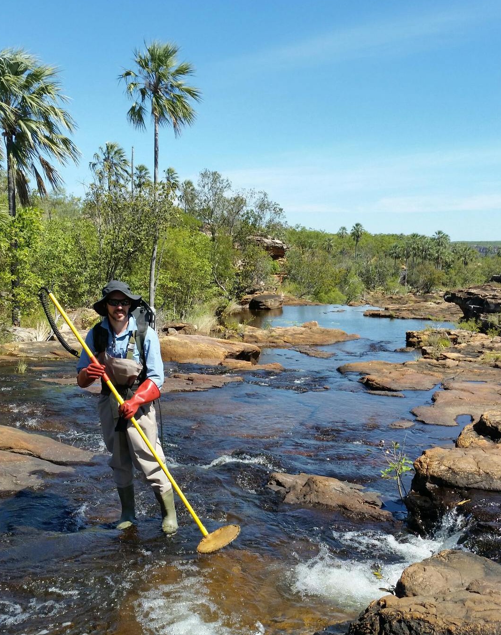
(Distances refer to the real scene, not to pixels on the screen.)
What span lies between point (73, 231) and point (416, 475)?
16.4 m

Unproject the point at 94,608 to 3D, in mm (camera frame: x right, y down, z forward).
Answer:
(-1021, 1900, 3420)

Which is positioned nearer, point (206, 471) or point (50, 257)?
point (206, 471)

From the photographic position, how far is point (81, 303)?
19.2 meters

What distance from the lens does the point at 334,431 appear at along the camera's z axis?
9102 mm

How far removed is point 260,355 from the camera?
64.2 ft

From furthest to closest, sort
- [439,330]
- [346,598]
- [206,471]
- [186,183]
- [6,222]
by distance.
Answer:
[186,183]
[439,330]
[6,222]
[206,471]
[346,598]

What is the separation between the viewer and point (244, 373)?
49.4 ft

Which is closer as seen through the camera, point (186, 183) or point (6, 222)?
point (6, 222)

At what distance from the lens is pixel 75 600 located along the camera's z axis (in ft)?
11.5

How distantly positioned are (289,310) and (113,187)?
79.5ft

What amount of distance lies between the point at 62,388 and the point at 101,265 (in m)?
8.52

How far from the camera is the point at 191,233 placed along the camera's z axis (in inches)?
1206

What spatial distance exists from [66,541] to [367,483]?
12.2ft

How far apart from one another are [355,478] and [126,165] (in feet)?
122

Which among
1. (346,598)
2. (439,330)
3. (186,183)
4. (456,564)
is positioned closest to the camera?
(456,564)

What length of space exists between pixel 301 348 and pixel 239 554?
56.8ft

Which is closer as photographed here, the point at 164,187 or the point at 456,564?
the point at 456,564

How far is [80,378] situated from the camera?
417cm

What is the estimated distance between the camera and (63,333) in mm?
16173

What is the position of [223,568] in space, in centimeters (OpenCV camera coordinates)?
(-21, 196, 408)

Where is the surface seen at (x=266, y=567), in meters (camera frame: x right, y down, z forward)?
(0.13, 2.00, 4.19)

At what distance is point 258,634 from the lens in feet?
10.6
